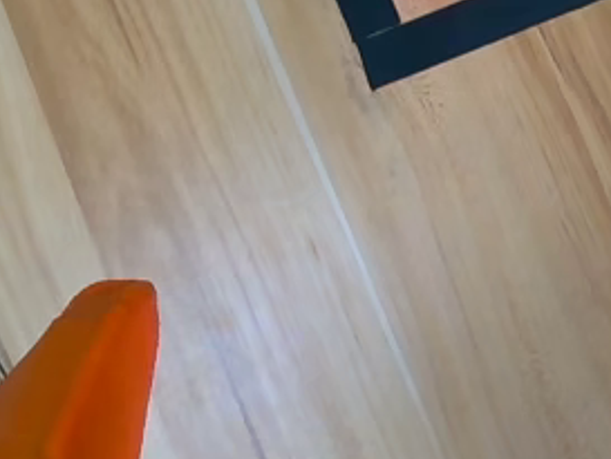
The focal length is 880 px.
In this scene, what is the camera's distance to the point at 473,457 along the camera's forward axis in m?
0.31

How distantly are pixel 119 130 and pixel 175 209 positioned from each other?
0.123ft

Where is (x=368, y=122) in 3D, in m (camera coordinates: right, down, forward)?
(0.024, -0.040, 0.332)

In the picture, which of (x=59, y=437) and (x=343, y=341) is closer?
(x=59, y=437)

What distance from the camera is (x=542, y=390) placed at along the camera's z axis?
31.4cm

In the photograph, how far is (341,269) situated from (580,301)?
89 mm

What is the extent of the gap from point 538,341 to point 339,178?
96 mm

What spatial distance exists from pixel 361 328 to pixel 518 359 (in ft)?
0.19

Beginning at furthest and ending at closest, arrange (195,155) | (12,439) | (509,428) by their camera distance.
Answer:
1. (195,155)
2. (509,428)
3. (12,439)

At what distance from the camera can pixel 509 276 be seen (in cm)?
32.0

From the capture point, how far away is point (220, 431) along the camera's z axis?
1.067 feet

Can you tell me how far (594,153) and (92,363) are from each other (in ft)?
0.82

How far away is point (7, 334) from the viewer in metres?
0.34

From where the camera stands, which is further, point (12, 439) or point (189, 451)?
point (189, 451)

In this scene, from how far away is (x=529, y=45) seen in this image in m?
0.33

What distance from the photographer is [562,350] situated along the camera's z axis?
31.5cm

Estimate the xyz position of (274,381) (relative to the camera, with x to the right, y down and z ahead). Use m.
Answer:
(-0.011, 0.056, 0.325)

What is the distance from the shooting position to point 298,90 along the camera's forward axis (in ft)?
1.10

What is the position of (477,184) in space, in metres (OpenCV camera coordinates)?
(0.065, -0.017, 0.325)

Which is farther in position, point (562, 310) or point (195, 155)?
point (195, 155)

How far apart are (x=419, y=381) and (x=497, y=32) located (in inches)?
5.30

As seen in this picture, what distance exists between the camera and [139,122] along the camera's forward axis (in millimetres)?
342

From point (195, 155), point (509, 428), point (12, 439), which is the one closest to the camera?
point (12, 439)
